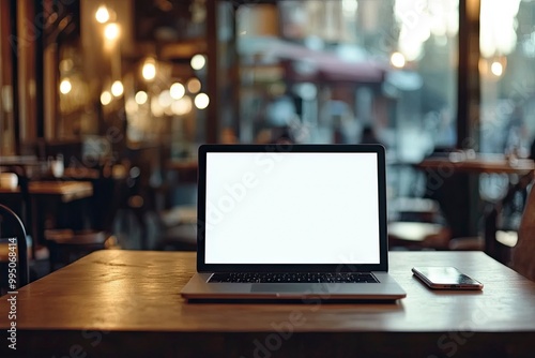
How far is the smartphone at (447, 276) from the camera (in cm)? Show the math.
Edges: (411, 269), (482, 288)
Physical size across the line of sight ~ 14.5 cm
Size in pixels = sqrt((482 - 411)**2 + (288 - 269)**2) = 73 px
Focal length ~ 680 px
Depth = focal length * physical size / size in pixels = 680 * 14.5 / 73 = 135.1 cm
